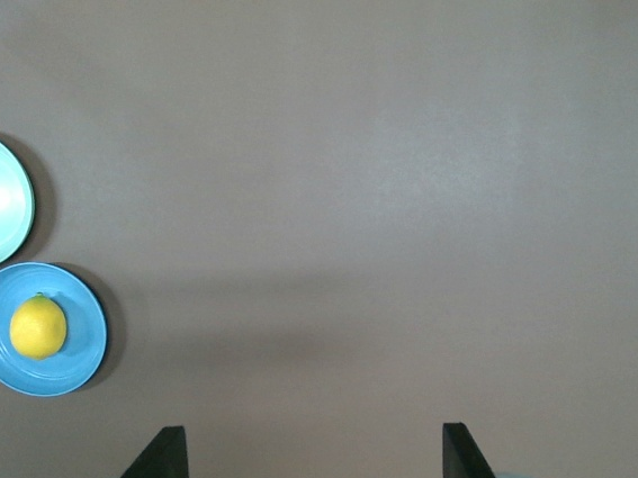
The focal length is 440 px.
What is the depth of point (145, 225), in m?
0.619
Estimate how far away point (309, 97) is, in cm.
58.9
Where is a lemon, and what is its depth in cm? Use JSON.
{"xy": [38, 325], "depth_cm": 58.2}
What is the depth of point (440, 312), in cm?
61.7
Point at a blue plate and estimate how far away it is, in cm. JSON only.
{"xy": [61, 373], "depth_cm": 63.5}
